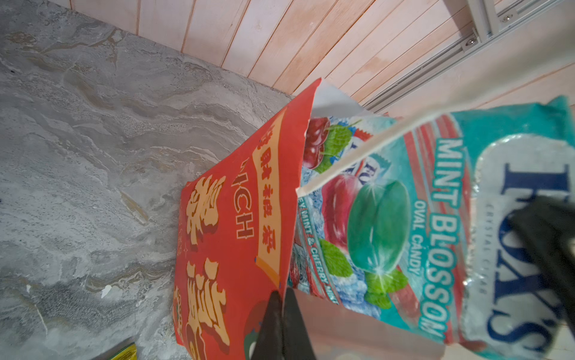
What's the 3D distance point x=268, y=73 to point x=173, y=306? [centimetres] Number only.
46.1
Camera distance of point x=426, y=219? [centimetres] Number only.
8.3
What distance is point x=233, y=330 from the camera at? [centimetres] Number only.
12.3
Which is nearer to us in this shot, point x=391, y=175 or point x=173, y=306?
point x=391, y=175
